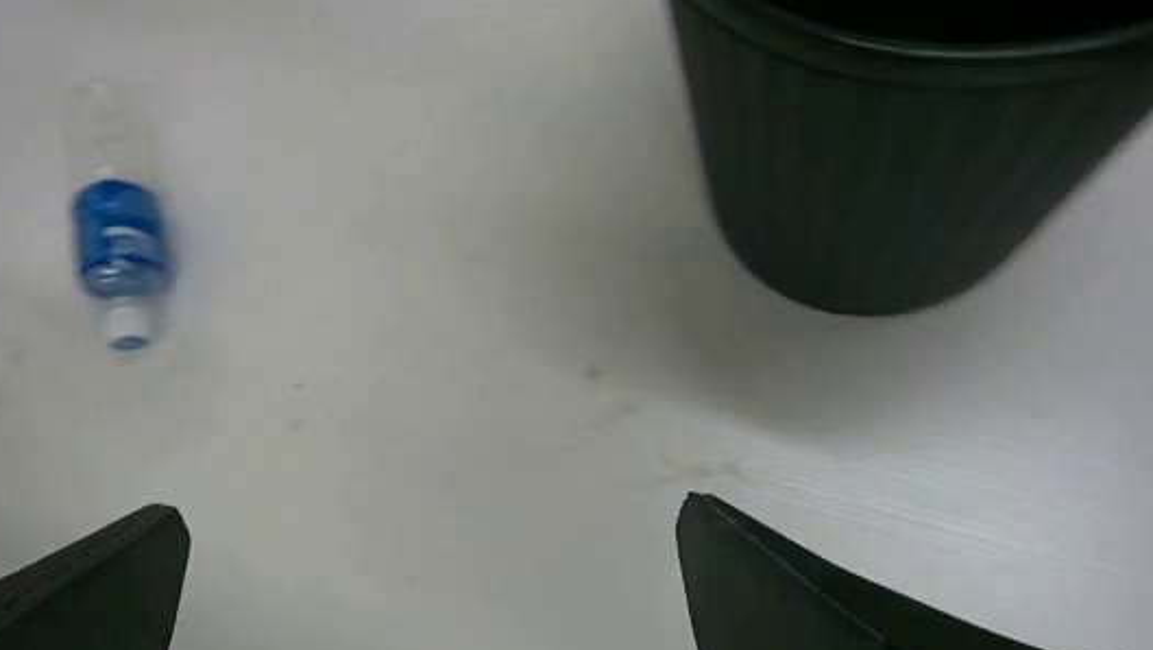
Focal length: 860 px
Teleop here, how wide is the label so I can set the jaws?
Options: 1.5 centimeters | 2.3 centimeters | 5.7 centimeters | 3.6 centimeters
5.7 centimeters
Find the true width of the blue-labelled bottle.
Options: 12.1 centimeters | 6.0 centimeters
6.0 centimeters
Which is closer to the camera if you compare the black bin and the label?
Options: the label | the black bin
the black bin
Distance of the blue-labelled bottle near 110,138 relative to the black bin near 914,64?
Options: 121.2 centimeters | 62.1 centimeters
62.1 centimeters
